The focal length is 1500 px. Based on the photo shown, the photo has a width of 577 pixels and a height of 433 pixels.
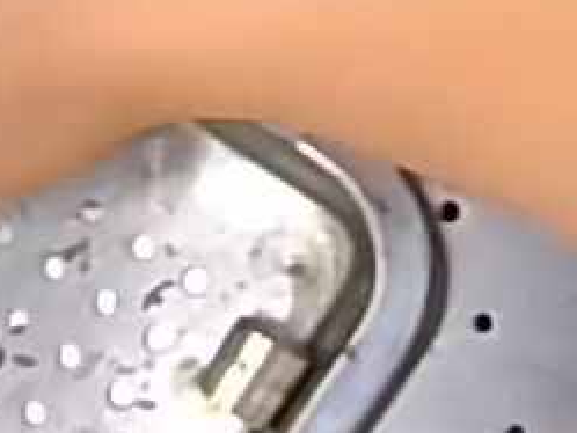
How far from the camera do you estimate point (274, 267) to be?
36.7 cm

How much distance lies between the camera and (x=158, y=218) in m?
0.372

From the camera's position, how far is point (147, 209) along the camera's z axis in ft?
1.221

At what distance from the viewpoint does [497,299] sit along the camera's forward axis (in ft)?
1.196

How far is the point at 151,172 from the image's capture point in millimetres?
370

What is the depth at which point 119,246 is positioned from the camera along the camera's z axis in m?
0.374

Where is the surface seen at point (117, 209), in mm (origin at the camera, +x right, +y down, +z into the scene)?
(-43, -2, 372)

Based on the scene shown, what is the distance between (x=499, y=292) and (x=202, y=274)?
0.072 metres

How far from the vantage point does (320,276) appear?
362mm

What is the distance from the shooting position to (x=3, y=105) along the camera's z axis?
11.83 inches

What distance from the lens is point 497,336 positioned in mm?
365

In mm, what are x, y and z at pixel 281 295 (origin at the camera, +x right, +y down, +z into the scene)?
(-2, 19, 367)

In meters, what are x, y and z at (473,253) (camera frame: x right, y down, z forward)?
(0.045, 0.009, 0.364)
